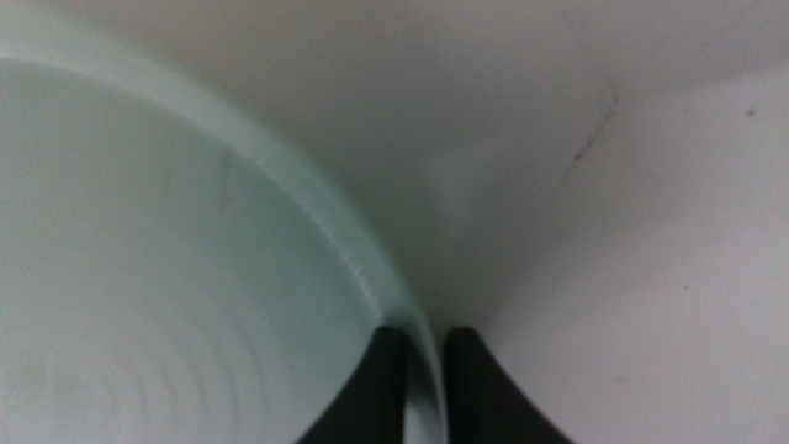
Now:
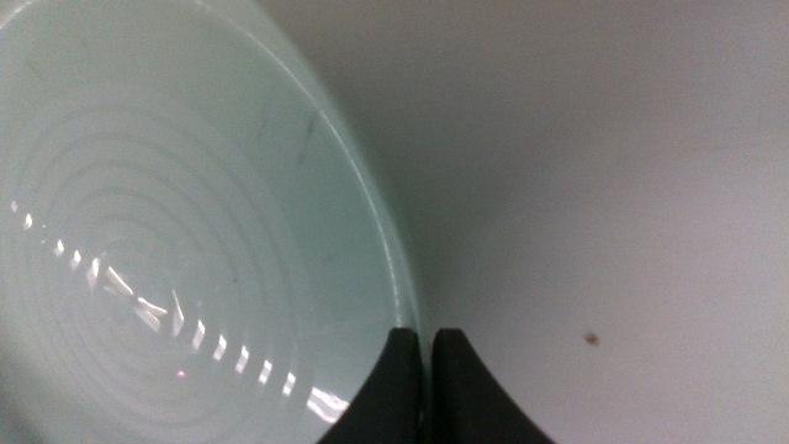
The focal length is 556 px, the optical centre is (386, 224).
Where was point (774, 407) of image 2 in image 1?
out of view
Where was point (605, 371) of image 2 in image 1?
out of view
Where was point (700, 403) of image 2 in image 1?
out of view
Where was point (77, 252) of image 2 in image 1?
out of view
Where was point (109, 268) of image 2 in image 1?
out of view
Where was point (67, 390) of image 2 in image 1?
out of view
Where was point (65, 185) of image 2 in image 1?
out of view
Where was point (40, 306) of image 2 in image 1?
out of view
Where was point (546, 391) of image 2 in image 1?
out of view
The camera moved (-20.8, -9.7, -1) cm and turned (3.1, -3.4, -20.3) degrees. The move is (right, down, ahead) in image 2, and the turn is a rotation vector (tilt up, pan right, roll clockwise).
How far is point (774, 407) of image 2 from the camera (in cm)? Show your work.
Same point in image 1: out of view, so can't triangulate
Depth ≈ 13.2 cm
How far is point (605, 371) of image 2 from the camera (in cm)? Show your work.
Same point in image 1: out of view, so can't triangulate
Depth ≈ 13.9 cm
